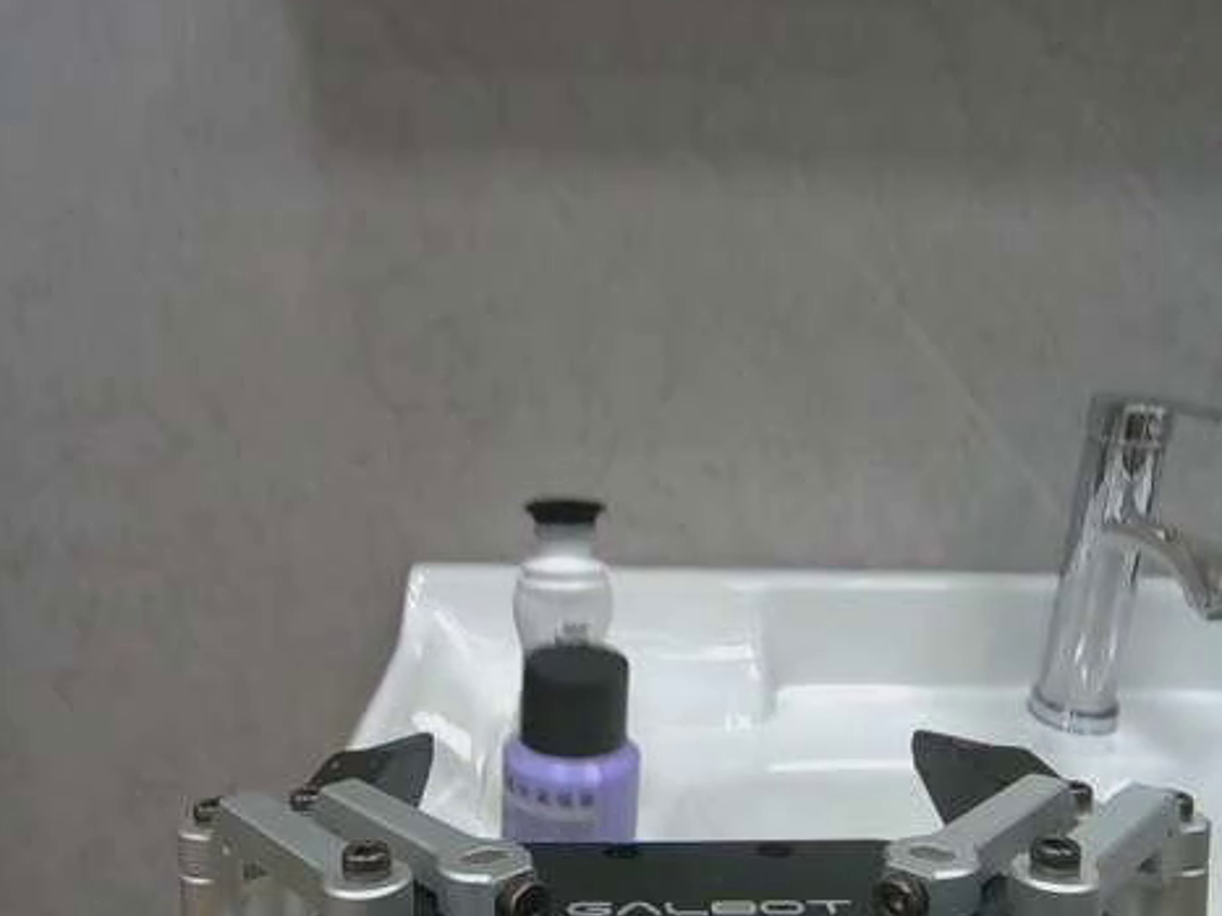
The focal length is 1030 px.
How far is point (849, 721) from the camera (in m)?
0.590
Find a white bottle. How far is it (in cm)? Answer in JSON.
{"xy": [561, 592], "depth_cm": 42.5}
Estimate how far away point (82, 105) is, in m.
0.560
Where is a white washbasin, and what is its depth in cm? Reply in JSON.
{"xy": [783, 687], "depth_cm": 61.7}
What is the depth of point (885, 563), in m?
0.644
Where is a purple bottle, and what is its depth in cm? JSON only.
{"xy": [569, 762], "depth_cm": 32.0}
